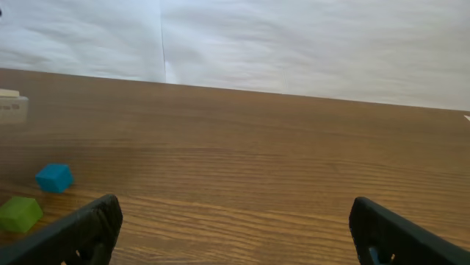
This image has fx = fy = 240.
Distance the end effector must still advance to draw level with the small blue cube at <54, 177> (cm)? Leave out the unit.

16.1

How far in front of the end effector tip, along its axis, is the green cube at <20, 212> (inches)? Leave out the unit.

4.2

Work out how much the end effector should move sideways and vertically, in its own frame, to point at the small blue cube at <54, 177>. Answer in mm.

left by 228; down by 115

